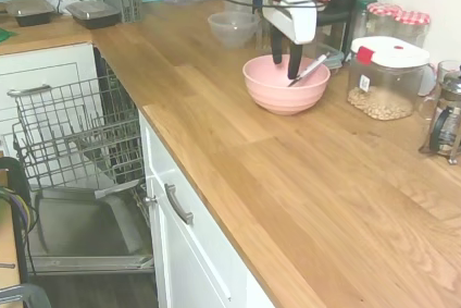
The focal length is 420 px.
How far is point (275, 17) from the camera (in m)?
0.891
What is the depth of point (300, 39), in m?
0.801
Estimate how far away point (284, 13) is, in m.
0.844
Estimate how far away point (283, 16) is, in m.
0.848
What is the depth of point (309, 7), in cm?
78.2
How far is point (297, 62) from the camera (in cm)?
87.7
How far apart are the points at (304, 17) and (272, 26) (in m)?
0.163
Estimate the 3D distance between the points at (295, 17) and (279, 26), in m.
0.095
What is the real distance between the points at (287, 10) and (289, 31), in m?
0.041
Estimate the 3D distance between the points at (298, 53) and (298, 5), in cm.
11.4
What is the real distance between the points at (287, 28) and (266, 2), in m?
0.124
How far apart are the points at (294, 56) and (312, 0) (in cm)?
12.1
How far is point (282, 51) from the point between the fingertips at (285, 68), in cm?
4.7
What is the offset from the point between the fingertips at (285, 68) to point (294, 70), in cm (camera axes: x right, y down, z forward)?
1.1, 1.1, -5.0
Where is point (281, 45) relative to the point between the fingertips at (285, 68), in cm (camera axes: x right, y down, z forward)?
-0.8, -5.4, 1.4
